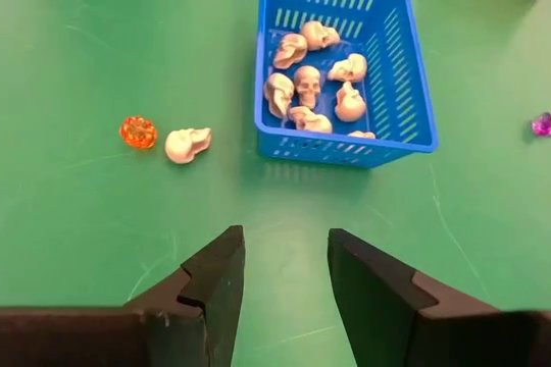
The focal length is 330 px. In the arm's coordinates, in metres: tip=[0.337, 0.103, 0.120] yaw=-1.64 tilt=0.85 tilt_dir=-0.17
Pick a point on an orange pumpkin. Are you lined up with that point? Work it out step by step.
Orange pumpkin: pixel (139, 132)
Going straight down, the gripper lands at: (253, 295)
Offset right in the picture ~ -0.081 m
Offset up in the picture ~ 0.101 m
Picture right, in the arm's axes = (cos(yaw), sin(yaw)) = (cos(-1.64), sin(-1.64)) = (-0.069, -0.998)
Picture up, in the arm's axes = (-sin(yaw), cos(yaw)) = (0.998, -0.069)
Move = offset right * picture right + offset up * picture up = -0.081 * (-0.069, -0.998) + 0.101 * (0.998, -0.069) = (0.106, 0.074) m
Target = tip + move = (0.337, 0.103) + (0.106, 0.074) = (0.443, 0.177) m
Distance to move = sqrt(0.106**2 + 0.074**2) = 0.129 m
Lined up (within 0.02 m)? 0.129 >= 0.02, so no
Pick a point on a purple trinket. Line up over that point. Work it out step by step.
Purple trinket: pixel (542, 124)
Going straight down, the gripper lands at: (253, 295)
Offset right in the picture ~ 0.261 m
Offset up in the picture ~ 0.150 m
Picture right, in the arm's axes = (cos(yaw), sin(yaw)) = (cos(-1.64), sin(-1.64)) = (-0.069, -0.998)
Picture up, in the arm's axes = (-sin(yaw), cos(yaw)) = (0.998, -0.069)
Move = offset right * picture right + offset up * picture up = 0.261 * (-0.069, -0.998) + 0.150 * (0.998, -0.069) = (0.132, -0.271) m
Target = tip + move = (0.337, 0.103) + (0.132, -0.271) = (0.469, -0.168) m
Distance to move = sqrt(0.132**2 + (-0.271)**2) = 0.301 m
Lined up to begin with (within 0.02 m)? 0.301 >= 0.02, so no
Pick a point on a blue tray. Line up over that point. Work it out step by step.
Blue tray: pixel (398, 97)
Going straight down, the gripper lands at: (253, 295)
Offset right in the picture ~ 0.101 m
Offset up in the picture ~ 0.132 m
Picture right, in the arm's axes = (cos(yaw), sin(yaw)) = (cos(-1.64), sin(-1.64)) = (-0.069, -0.998)
Picture up, in the arm's axes = (-sin(yaw), cos(yaw)) = (0.998, -0.069)
Move = offset right * picture right + offset up * picture up = 0.101 * (-0.069, -0.998) + 0.132 * (0.998, -0.069) = (0.125, -0.110) m
Target = tip + move = (0.337, 0.103) + (0.125, -0.110) = (0.462, -0.007) m
Distance to move = sqrt(0.125**2 + (-0.110)**2) = 0.167 m
Lined up to begin with (within 0.02 m)? 0.167 >= 0.02, so no
